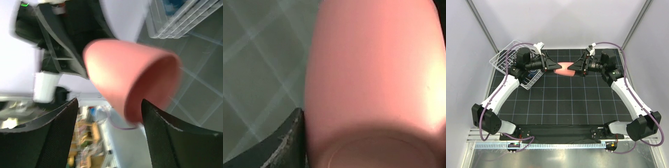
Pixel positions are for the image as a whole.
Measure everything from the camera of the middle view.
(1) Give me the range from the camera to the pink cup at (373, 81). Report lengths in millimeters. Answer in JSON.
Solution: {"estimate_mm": 120}
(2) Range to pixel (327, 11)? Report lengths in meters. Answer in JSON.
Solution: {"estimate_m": 0.165}
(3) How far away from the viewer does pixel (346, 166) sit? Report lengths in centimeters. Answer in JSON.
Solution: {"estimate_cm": 12.7}
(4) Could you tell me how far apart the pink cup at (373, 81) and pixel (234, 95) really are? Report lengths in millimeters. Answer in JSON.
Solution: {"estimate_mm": 418}
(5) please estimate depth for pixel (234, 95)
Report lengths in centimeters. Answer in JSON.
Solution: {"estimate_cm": 50.8}
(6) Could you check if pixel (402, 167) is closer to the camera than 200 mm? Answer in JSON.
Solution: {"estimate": true}
